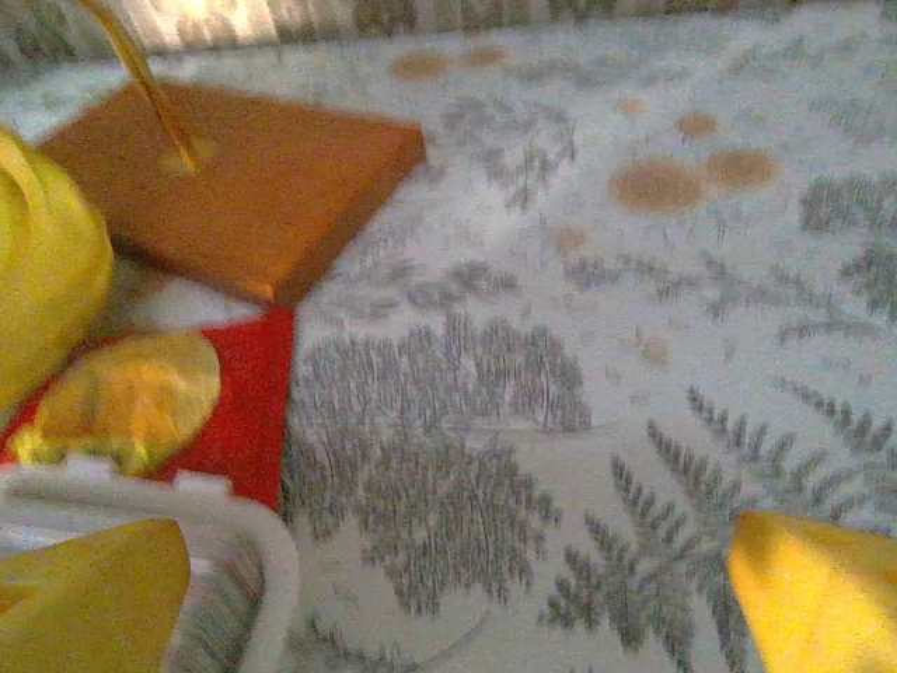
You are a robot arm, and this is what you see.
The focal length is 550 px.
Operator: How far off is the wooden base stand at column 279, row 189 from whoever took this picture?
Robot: 9.9 inches
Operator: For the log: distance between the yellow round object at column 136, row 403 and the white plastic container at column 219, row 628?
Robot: 3.9 inches
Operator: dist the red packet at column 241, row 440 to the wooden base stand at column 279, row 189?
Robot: 4.9 inches
